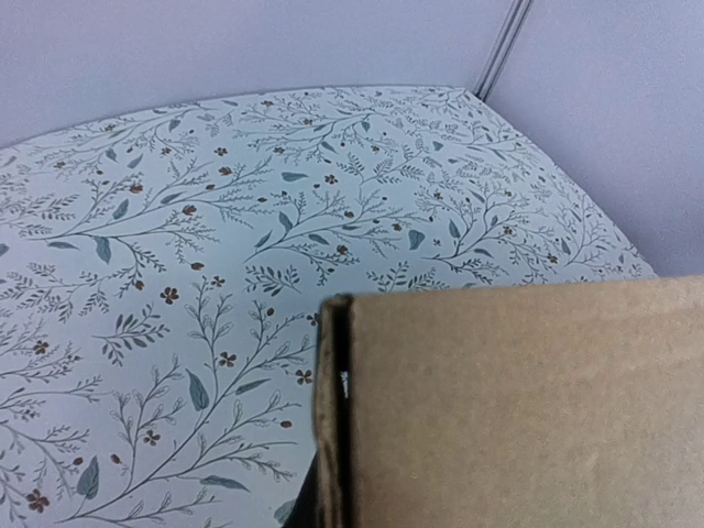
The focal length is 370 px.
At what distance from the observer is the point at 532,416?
5.2cm

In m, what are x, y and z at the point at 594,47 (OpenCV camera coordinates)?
(0.486, -0.416, 0.551)

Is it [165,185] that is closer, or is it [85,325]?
[85,325]

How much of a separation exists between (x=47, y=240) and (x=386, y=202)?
0.38 meters

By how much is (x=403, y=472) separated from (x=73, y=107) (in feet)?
1.88

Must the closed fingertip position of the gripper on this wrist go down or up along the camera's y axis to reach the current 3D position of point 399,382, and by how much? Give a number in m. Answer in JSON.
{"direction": "up", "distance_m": 0.034}

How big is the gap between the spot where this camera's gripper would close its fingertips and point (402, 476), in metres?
0.05

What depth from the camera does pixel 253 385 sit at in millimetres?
272

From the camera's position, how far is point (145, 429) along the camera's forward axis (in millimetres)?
227

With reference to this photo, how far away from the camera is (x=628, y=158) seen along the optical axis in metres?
0.57

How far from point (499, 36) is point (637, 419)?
2.927 ft

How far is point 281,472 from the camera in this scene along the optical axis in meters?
0.23

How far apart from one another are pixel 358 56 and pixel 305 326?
50.1cm

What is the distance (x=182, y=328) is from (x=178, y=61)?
38.5cm

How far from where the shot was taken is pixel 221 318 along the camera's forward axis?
30.1 centimetres

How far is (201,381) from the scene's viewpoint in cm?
26.3

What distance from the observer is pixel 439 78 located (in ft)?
2.41

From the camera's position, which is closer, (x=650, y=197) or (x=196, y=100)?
(x=196, y=100)

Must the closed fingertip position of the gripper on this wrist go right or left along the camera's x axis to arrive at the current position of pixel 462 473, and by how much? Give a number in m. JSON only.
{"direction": "right", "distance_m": 0.017}

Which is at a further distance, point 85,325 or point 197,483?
point 85,325

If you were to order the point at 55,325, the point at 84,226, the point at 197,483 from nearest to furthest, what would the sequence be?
the point at 197,483 → the point at 55,325 → the point at 84,226

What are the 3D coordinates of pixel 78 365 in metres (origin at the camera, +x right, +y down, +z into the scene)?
(-0.216, 0.086, 0.238)

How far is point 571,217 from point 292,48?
20.84 inches

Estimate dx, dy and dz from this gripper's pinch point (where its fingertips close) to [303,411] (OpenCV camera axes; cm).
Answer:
(-3.5, 6.4, 17.6)

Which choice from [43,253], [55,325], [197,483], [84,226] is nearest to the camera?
[197,483]

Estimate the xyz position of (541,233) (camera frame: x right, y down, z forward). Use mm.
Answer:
(278, -36, 491)

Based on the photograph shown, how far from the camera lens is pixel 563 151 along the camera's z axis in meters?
0.69
